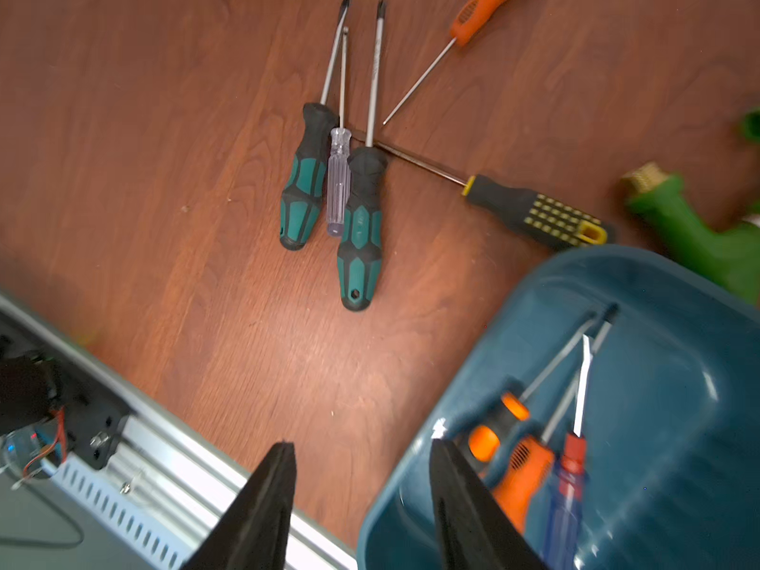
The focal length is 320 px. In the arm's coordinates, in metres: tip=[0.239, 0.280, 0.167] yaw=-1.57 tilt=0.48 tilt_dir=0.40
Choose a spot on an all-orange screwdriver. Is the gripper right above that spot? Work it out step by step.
All-orange screwdriver: at (461, 32)
Where the gripper would land: (410, 348)
Error right in the picture ≈ 0.033 m
Error up in the picture ≈ 0.209 m
Picture right, in the arm's axes = (cos(yaw), sin(yaw)) = (cos(-1.57), sin(-1.57)) = (0.001, -1.000)
Picture up, in the arm's axes = (-sin(yaw), cos(yaw)) = (1.000, 0.001)
Move = error right × picture right + error up × picture up = 0.033 × (0.001, -1.000) + 0.209 × (1.000, 0.001) = (0.209, -0.033) m
New position = tip + move = (0.239, 0.280) + (0.209, -0.033) = (0.448, 0.247) m
Length of the move = √(0.209² + (-0.033)²) = 0.212 m
Lined up (within 0.02 m)? 0.212 ≥ 0.02, so no
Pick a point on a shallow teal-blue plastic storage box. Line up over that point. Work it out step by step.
Shallow teal-blue plastic storage box: at (711, 422)
Where the gripper would land: (410, 348)
Error right in the picture ≈ 0.185 m
Error up in the picture ≈ -0.029 m
Picture right, in the arm's axes = (cos(yaw), sin(yaw)) = (cos(-1.57), sin(-1.57)) = (0.001, -1.000)
Picture up, in the arm's axes = (-sin(yaw), cos(yaw)) = (1.000, 0.001)
Move = error right × picture right + error up × picture up = 0.185 × (0.001, -1.000) + (-0.029) × (1.000, 0.001) = (-0.029, -0.185) m
New position = tip + move = (0.239, 0.280) + (-0.029, -0.185) = (0.210, 0.095) m
Length of the move = √((-0.029)² + (-0.185)²) = 0.187 m
Already lined up (within 0.02 m)? 0.187 ≥ 0.02, so no
